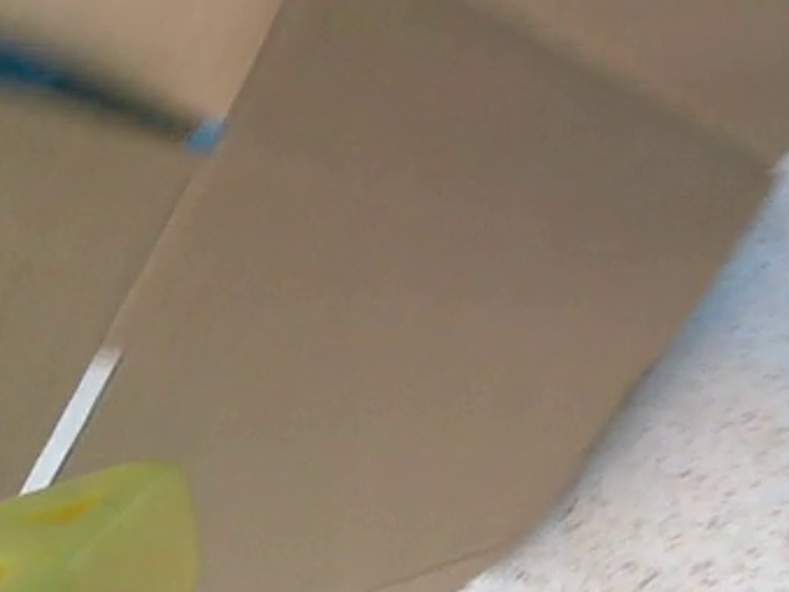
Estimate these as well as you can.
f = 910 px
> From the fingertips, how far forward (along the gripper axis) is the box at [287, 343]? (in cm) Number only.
11.6
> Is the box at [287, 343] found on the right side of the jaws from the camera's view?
no
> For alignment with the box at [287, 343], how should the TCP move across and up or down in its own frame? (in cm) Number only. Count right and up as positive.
[-5.9, -6.8]
